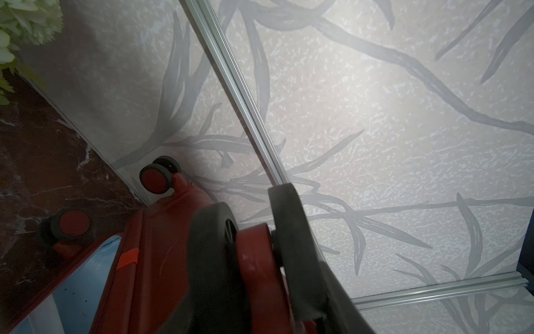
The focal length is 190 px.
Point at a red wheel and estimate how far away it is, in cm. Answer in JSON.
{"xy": [154, 175], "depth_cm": 35.6}
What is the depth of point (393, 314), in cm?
66.3
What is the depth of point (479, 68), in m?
0.342
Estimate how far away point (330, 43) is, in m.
0.339
